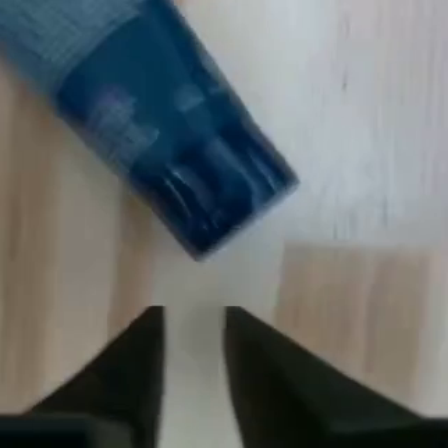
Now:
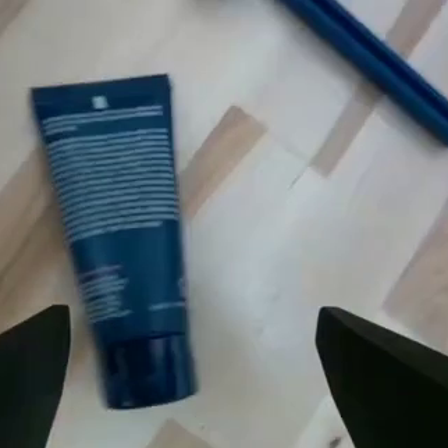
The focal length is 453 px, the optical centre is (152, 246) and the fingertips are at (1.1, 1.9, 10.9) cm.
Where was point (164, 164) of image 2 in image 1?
out of view
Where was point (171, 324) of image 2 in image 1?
[220, 112]
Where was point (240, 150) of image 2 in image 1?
out of view
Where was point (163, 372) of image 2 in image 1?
[240, 166]
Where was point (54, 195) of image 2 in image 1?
[14, 67]
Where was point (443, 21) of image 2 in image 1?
out of view
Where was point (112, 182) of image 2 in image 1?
[56, 0]
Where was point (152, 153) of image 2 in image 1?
out of view
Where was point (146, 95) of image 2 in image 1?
out of view
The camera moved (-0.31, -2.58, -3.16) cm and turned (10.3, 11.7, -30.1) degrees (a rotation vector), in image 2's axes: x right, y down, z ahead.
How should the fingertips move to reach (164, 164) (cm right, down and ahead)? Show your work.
Same point in image 1: out of view, so can't triangulate
Depth by eye ≈ 13.8 cm
Right of the camera = (x - centre x) · depth / focal length = (164 - 152) · 13.8 / 453 = 0.4 cm
Down from the camera = (y - centre y) · depth / focal length = (164 - 246) · 13.8 / 453 = -2.5 cm
Offset = (right, down, depth) - fingertips = (0.4, -2.5, 13.8) - (1.1, 1.9, 10.9) = (-0.7, -4.4, 2.9) cm
If I closed now, would that point be between the fingertips? no
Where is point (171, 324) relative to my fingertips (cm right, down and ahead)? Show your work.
Same point in image 1: (220, 112)
Lens distortion: small
Without the rotation = (220, 112) rotated by (-10.3, -11.7, 30.1) degrees = (165, 221)
Shift in y = 221 - 324 = -103 px
Pixels from centre = 221 - 246 = -25 px
Depth = (focal length · move down - pixels from centre · move ahead) / shift = (453 · (-2.58) - (-25) · (-3.16)) / (-103) = (-1168.74 - 79) / (-103) = -1247.74 / (-103) = 12.1 cm
Right of the camera = (x - centre x) · depth / focal length = (171 - 152) · 12.1 / 453 = 0.5 cm
Down from the camera = (y - centre y) · depth / focal length = (324 - 246) · 12.1 / 453 = 2.1 cm
Offset = (right, down, depth) - fingertips = (0.5, 2.1, 12.1) - (1.1, 1.9, 10.9) = (-0.6, 0.2, 1.2) cm
If I closed now, would that point be between the fingertips? maybe
